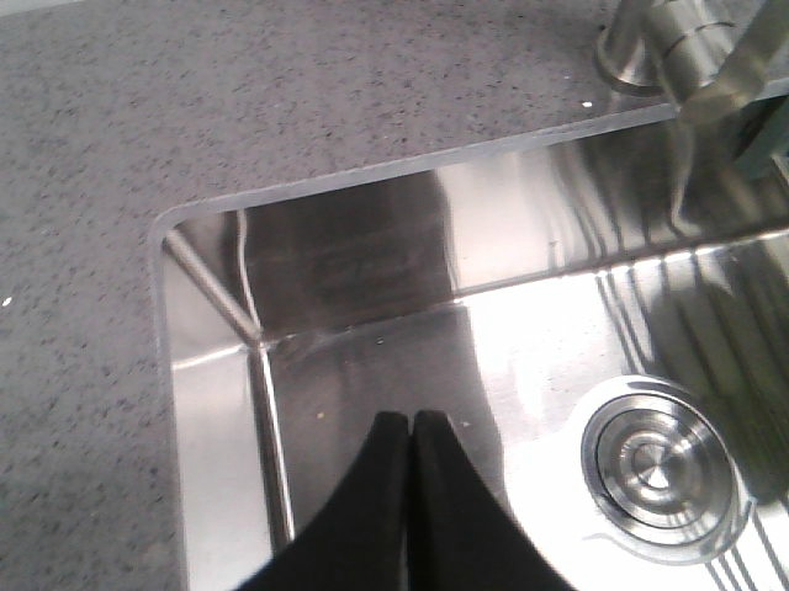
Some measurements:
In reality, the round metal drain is 107 mm wide.
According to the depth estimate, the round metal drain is 452 mm from the camera.
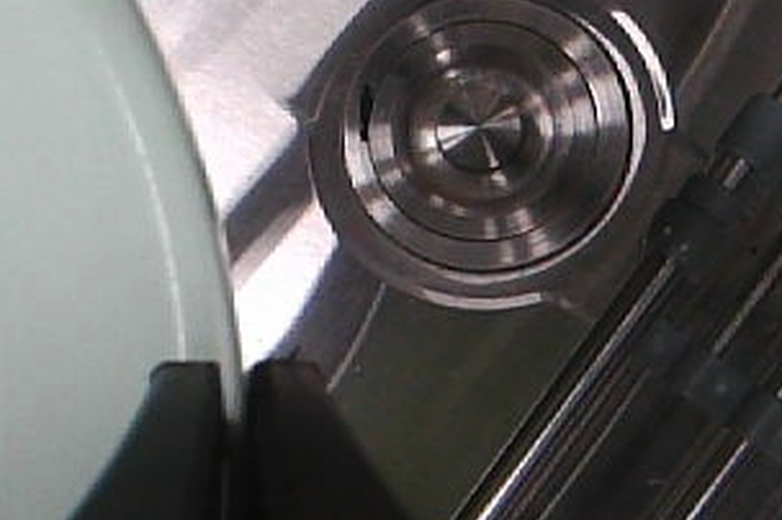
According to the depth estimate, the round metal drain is 487 mm from the camera.
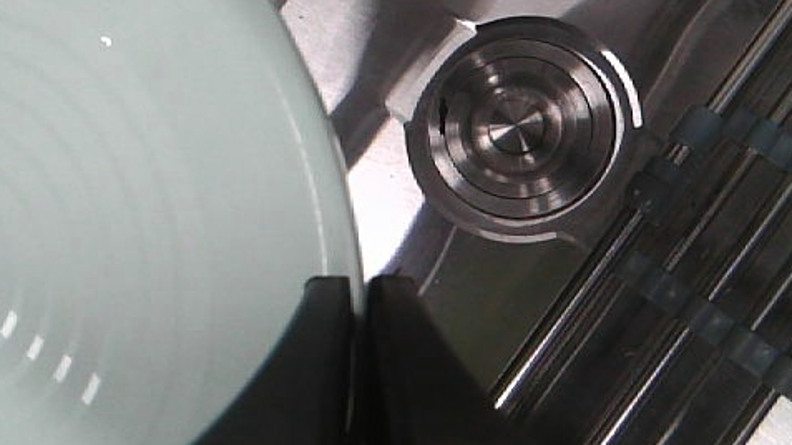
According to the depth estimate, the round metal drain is 447 mm from the camera.
